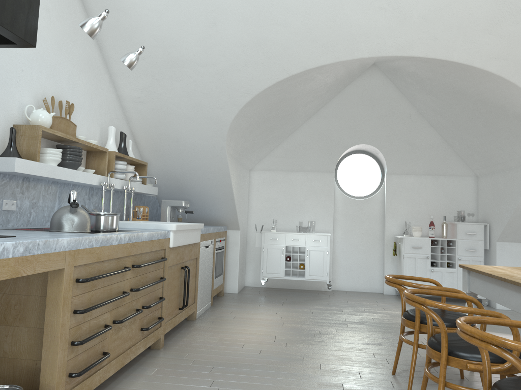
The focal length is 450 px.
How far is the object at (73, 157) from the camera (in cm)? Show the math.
Endpoints: (61, 156), (82, 158)
Physical size ≈ 17.6 cm
Size in pixels = √((82 − 61)² + (158 − 156)²) = 21 px
Distance from the camera = focal length × physical size ÷ size in pixels = 450 × 17.6 ÷ 21 = 377.1 cm
